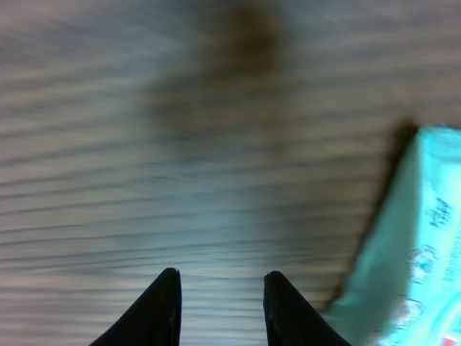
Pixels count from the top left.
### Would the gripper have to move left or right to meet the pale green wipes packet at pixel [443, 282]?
right

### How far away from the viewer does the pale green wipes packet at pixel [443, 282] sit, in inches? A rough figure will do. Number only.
4

